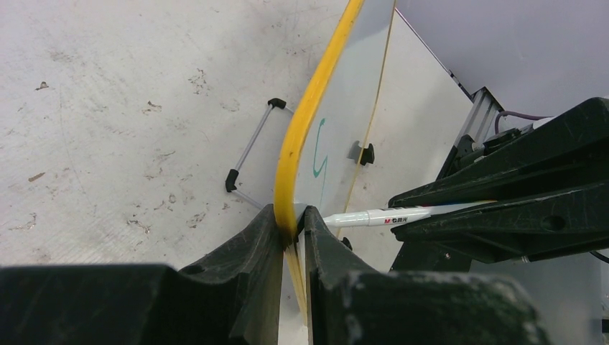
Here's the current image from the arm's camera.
How far from the tips of my gripper is the white marker? -> 7.6 centimetres
